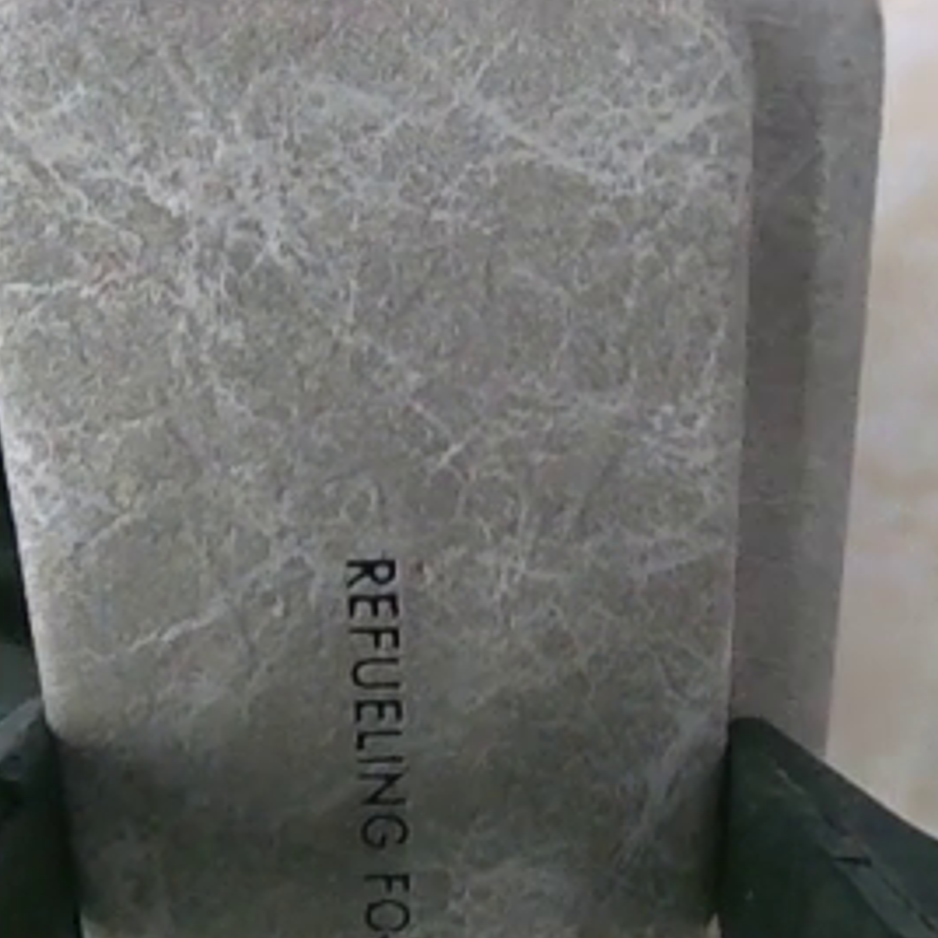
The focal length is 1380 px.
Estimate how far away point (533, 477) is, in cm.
11.9
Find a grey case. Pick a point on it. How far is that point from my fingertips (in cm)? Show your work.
Where the fingertips would meet: at (416, 730), depth ≈ 14.9 cm
Grey case: at (362, 260), depth ≈ 11.3 cm
Ahead = object depth - fingertip depth = 11.3 - 14.9 = -3.6 cm
Right of the fingertips ≈ -0.4 cm
Down from the fingertips ≈ -4.3 cm
Straight-line distance = √(ahead² + right² + down²) = √((-3.6)² + (-0.4)² + (-4.3)²) = 5.6 cm
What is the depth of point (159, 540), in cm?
12.1
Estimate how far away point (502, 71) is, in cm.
10.8
